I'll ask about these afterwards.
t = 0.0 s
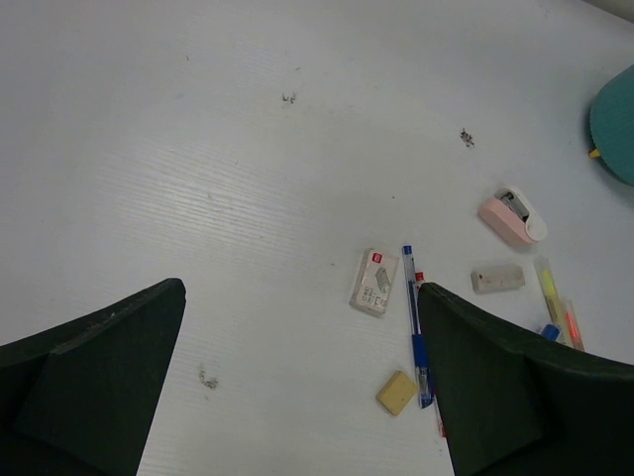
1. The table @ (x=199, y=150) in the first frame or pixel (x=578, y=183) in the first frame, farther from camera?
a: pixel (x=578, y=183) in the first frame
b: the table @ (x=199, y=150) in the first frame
a: pixel (x=578, y=183) in the first frame
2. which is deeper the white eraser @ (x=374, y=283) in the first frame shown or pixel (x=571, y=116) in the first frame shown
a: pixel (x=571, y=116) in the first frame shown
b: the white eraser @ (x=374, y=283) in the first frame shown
a: pixel (x=571, y=116) in the first frame shown
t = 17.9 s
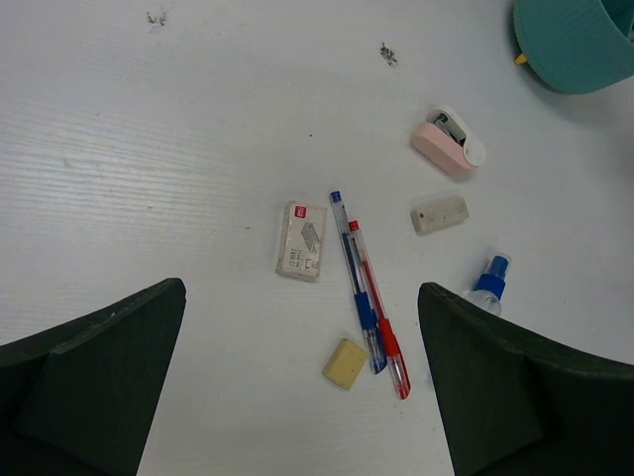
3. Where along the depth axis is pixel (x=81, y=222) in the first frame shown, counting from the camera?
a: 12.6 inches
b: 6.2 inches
a: 12.6 inches
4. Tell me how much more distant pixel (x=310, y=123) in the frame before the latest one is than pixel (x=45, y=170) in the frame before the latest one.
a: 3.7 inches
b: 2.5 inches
b: 2.5 inches
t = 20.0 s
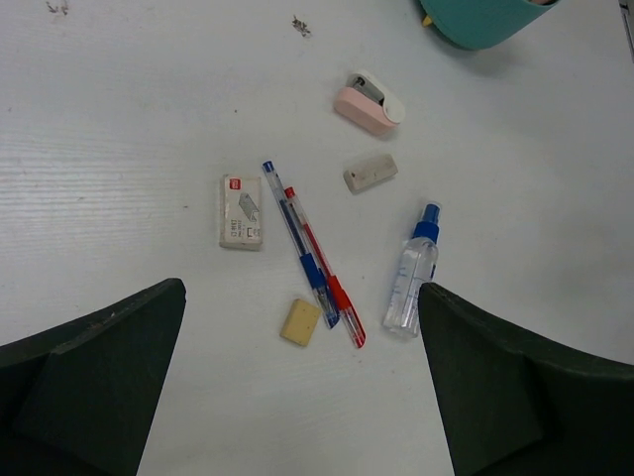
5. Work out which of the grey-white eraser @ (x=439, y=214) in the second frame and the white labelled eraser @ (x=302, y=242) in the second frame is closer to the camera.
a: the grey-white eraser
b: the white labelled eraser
b: the white labelled eraser
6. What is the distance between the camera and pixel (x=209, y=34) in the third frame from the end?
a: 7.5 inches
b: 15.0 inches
b: 15.0 inches
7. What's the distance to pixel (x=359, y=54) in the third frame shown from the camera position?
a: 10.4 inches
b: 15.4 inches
b: 15.4 inches
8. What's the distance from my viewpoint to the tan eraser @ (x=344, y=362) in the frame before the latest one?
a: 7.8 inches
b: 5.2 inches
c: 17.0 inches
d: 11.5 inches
d: 11.5 inches
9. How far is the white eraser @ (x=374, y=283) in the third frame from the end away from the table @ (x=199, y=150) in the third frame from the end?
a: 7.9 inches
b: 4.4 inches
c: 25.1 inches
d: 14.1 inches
a: 7.9 inches
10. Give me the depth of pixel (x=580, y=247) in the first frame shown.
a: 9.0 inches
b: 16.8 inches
b: 16.8 inches
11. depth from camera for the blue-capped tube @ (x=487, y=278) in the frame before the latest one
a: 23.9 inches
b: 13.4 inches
b: 13.4 inches
